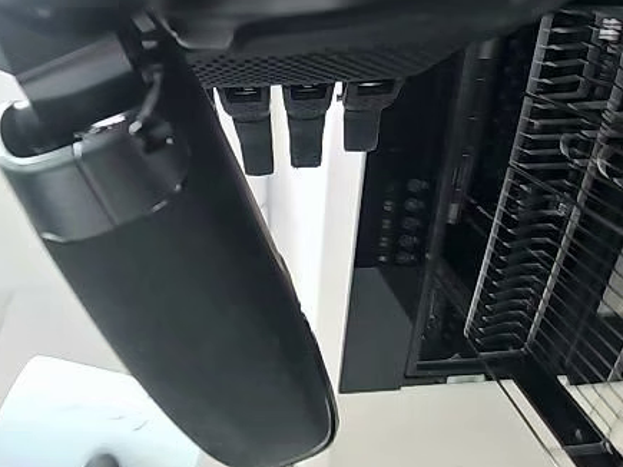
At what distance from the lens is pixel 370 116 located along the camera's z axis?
0.152 metres

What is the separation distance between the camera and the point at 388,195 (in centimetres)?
50.2

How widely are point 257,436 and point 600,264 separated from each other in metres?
0.623

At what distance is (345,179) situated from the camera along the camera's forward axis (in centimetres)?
45.2

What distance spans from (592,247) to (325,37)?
2.058 feet

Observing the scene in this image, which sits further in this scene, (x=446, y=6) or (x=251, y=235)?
(x=251, y=235)

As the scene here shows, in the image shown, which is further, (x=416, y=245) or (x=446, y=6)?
(x=416, y=245)

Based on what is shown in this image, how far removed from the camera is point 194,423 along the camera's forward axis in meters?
0.086

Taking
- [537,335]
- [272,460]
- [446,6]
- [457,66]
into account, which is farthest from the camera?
[537,335]

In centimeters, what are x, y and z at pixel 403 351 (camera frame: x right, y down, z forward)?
(12.4, 16.1, 63.0)

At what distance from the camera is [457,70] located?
45.0cm

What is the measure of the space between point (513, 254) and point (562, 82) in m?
0.208

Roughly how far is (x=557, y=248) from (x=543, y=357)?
0.573 ft

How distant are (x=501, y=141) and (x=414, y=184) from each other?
0.105 metres

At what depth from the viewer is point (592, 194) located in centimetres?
54.8

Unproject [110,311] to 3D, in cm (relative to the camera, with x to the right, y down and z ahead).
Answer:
(-3.3, 1.3, 6.9)

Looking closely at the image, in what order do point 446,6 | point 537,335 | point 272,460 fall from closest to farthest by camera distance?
1. point 446,6
2. point 272,460
3. point 537,335

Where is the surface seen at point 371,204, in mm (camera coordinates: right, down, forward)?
(67, -34, 503)

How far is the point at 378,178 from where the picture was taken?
1.603ft

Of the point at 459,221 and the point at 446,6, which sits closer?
the point at 446,6

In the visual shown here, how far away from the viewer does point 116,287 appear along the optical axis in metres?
0.065

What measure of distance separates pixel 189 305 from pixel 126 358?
1.8 centimetres

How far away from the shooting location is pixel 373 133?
0.164 m
